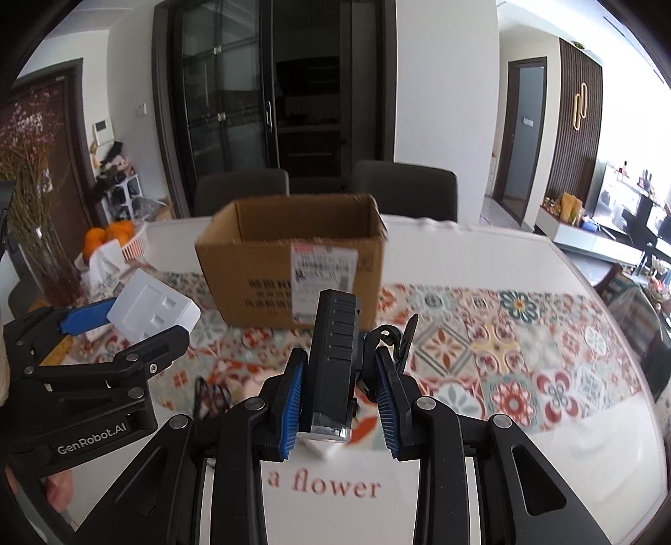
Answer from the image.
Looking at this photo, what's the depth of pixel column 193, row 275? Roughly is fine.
Pixel column 193, row 275 sits 493 mm from the camera.
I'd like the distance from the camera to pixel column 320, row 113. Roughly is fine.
Pixel column 320, row 113 has a depth from the camera of 2837 mm.
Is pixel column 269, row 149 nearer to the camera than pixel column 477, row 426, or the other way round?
For pixel column 477, row 426 versus pixel column 269, row 149, closer to the camera is pixel column 477, row 426.
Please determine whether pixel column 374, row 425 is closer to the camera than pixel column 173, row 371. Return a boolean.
True
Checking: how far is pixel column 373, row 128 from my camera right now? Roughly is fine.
The distance from the camera to pixel column 373, row 128 is 1393 mm.
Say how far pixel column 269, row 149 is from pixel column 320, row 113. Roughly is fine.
In the real scene, pixel column 269, row 149 and pixel column 320, row 113 are separated by 2023 mm, point to point.
